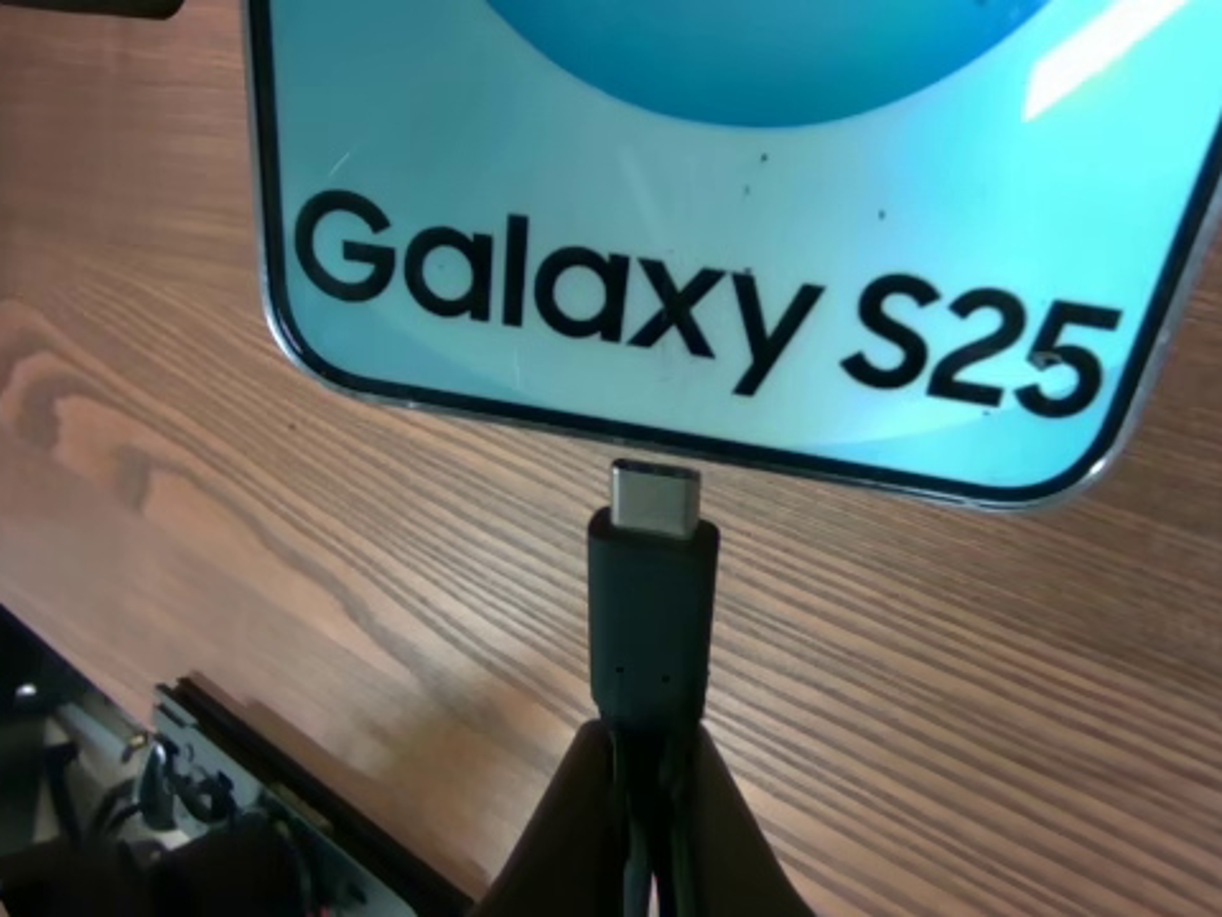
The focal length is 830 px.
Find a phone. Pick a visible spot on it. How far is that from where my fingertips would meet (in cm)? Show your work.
Where the fingertips would meet: at (644, 760), depth ≈ 9.5 cm
Phone: at (765, 233), depth ≈ 6.0 cm
Ahead = object depth − fingertip depth = 6.0 − 9.5 = -3.5 cm
Right of the fingertips ≈ 0.9 cm
Down from the fingertips ≈ -5.1 cm
Total distance = √(ahead² + right² + down²) = √((-3.5)² + 0.9² + (-5.1)²) = 6.3 cm
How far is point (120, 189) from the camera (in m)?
0.513
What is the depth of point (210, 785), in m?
0.451
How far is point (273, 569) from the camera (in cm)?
45.5
